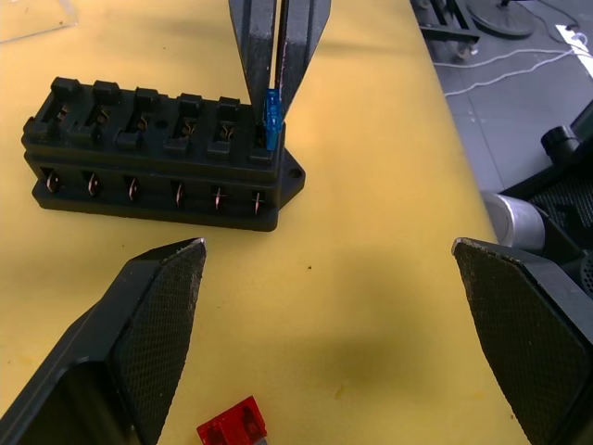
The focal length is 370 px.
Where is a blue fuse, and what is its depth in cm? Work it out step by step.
Pixel: (274, 120)
Edges: (274, 89), (274, 149)
Apparent size = 149 - 89 = 60 px
Actual size: about 2.0 cm
Depth = focal length * actual size / apparent size = 370 * 2.0 / 60 = 12.3 cm
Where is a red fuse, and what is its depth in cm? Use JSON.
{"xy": [239, 425], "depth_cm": 10.7}
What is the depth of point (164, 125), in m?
0.137
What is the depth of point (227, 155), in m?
0.127
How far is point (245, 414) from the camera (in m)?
0.109
